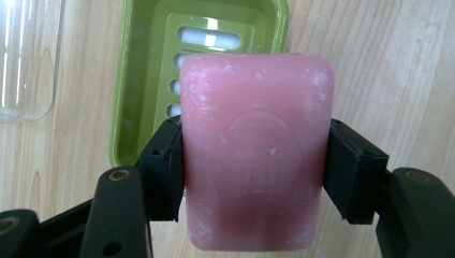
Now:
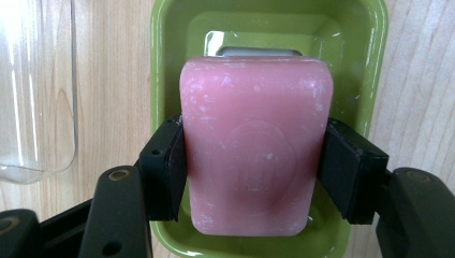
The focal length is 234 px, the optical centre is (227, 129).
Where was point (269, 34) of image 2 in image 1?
[217, 20]
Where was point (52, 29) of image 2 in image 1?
out of view
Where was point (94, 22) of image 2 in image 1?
out of view
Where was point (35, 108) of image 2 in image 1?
[22, 62]
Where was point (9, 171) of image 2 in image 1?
out of view
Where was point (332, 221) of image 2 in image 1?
hidden
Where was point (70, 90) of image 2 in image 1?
[54, 50]
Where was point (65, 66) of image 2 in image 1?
[53, 29]
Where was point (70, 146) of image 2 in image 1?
[48, 98]
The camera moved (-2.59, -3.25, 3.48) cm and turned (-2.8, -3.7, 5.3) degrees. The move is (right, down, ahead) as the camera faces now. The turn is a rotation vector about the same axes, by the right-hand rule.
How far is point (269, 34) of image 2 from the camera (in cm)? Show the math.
In image 1: (217, 20)
Lens distortion: small
Without the rotation = (217, 20) rotated by (2.8, 3.7, -5.3) degrees = (221, 7)
Parallax in x = 221 - 269 = -48 px
Pixels from centre = 221 - 227 = -6 px
Depth = (focal length · move right - pixels from centre · move ahead) / parallax = (234 · (-2.59) - (-6) · 3.48) / (-48) = (-606.06 - (-20.88)) / (-48) = -585.18 / (-48) = 12.2 cm
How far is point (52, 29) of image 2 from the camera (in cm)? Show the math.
In image 1: out of view, so can't triangulate
Depth ≈ 13.9 cm
